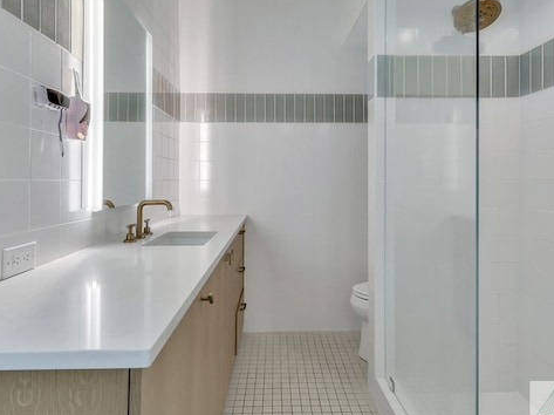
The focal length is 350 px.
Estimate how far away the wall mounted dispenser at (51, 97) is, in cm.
114.4
